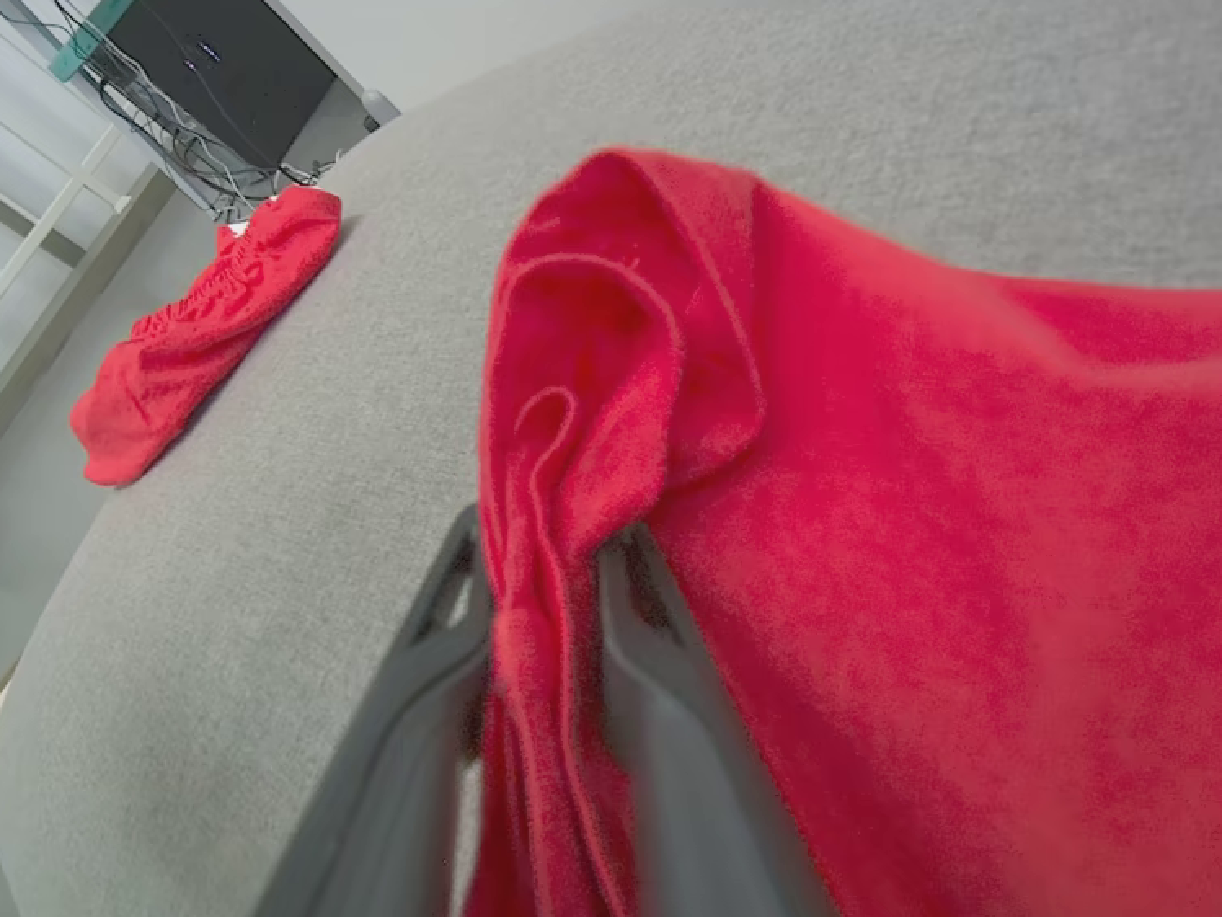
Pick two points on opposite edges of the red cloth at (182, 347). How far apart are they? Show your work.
Physical size ≈ 20.2 cm
Edge pixels: (88, 458), (317, 189)
Size in pixels = √((317 − 88)² + (458 − 189)²) = 353 px
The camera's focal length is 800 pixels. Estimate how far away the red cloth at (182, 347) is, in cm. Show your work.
Depth = focal length × physical size / size in pixels = 800 × 20.2 / 353 = 45.8 cm
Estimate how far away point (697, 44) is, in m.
0.33
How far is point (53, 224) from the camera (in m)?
3.24
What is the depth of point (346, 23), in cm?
91.8
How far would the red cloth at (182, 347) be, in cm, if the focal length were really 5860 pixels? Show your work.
Depth = focal length × physical size / size in pixels = 5860 × 20.2 / 353 = 335.3 cm
